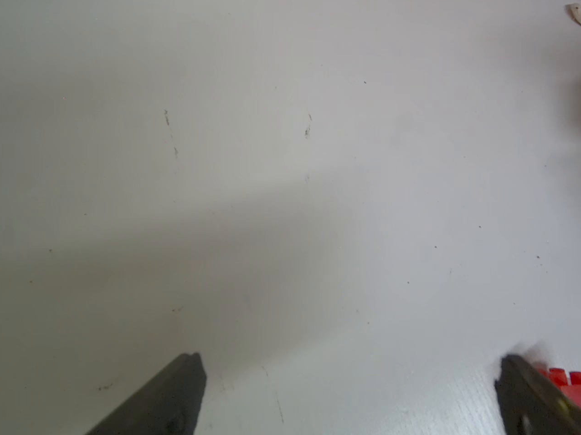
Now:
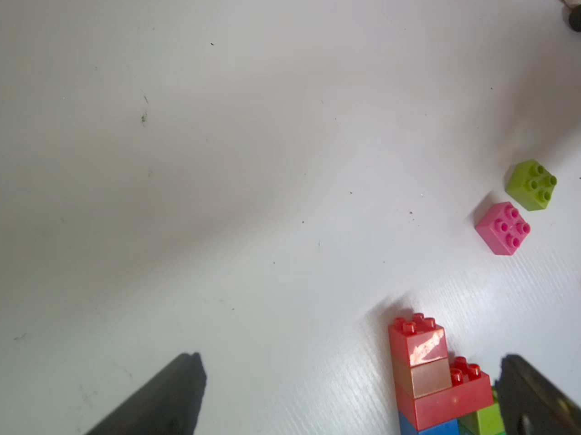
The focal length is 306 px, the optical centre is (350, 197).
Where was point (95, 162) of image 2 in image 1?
[265, 162]
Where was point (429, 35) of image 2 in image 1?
[543, 99]
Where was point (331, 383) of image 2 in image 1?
[464, 433]
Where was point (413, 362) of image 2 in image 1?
hidden
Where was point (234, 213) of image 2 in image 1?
[375, 227]
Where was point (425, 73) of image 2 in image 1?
[542, 130]
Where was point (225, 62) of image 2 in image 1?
[374, 98]
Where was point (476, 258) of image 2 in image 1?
out of view
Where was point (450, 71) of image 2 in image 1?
[565, 131]
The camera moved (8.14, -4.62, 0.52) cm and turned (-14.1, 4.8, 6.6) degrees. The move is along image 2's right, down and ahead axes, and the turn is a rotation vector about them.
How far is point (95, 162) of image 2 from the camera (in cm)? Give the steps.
Same point in image 1: (265, 162)
Lens distortion: small
Without the rotation = (265, 162) rotated by (14.1, -4.8, -6.6) degrees = (222, 93)
Shift in x = 222 - 95 = 127 px
Pixels from centre = 222 - 350 = -128 px
Depth = (focal length * move right - pixels from centre * move ahead) / shift = (306 * 8.14 - (-128) * 0.52) / 127 = (2490.84 - (-66.56)) / 127 = 2557.4 / 127 = 20.1 cm
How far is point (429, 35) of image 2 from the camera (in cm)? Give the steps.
Same point in image 1: (543, 99)
Lens distortion: small, but non-square pixels can throw off triangulation
Depth ~ 28.6 cm
